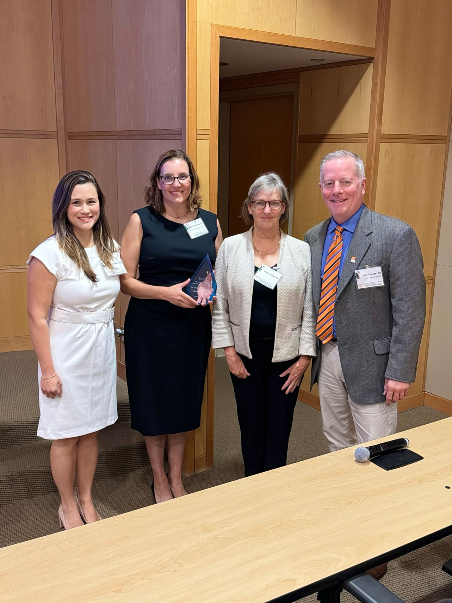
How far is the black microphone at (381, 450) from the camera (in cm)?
201.8
